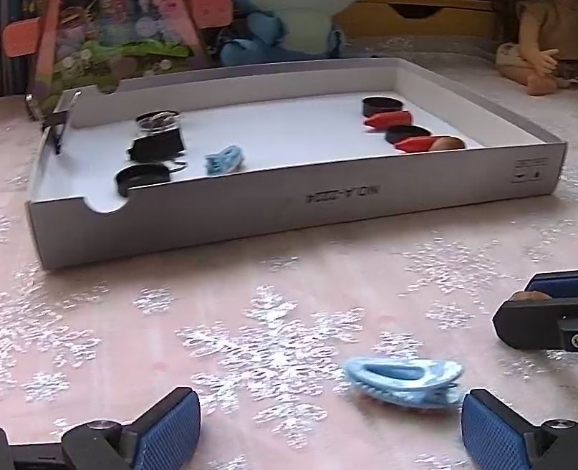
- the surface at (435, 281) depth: 22.9 centimeters
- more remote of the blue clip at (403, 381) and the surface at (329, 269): The surface at (329, 269)
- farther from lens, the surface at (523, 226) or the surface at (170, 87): The surface at (170, 87)
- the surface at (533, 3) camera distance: 56.3 centimeters
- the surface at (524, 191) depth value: 30.1 centimeters
